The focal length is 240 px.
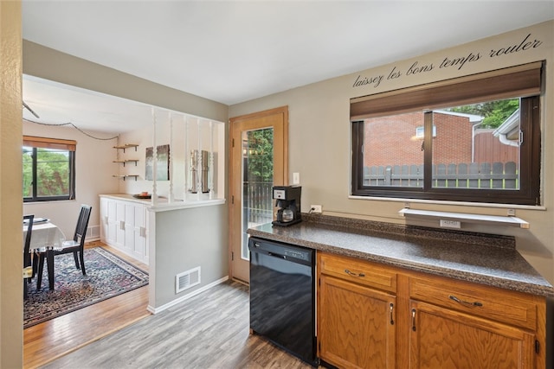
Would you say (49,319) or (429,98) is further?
(49,319)

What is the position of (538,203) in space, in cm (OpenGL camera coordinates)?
(168, -12, -152)

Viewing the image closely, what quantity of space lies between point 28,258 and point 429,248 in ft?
13.1

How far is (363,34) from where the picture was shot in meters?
1.63

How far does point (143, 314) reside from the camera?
239 centimetres

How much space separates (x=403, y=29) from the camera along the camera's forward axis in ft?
5.17

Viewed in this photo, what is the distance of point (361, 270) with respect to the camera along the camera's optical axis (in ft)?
5.06

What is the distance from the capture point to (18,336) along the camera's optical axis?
0.49 meters

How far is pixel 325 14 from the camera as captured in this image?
1.43m

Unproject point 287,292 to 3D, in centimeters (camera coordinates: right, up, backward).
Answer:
(8, -85, -186)

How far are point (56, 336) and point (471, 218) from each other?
3378mm

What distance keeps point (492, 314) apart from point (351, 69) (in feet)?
6.48

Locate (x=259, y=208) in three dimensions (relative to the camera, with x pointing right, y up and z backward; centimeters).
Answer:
(-22, -30, -294)

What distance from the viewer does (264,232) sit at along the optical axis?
1992mm

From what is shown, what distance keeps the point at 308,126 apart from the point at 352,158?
1.87ft

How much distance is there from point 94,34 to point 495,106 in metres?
2.86

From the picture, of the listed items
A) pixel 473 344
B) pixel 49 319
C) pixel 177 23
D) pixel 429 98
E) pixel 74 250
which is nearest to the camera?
pixel 473 344

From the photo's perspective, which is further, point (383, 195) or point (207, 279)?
point (207, 279)

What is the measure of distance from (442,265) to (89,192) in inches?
242

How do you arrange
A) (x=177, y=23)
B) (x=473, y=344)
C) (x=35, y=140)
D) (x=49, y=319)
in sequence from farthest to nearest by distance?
1. (x=35, y=140)
2. (x=49, y=319)
3. (x=177, y=23)
4. (x=473, y=344)

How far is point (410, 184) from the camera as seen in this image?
202cm

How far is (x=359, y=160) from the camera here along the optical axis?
7.36 feet

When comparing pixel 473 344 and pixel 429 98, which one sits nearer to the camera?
pixel 473 344
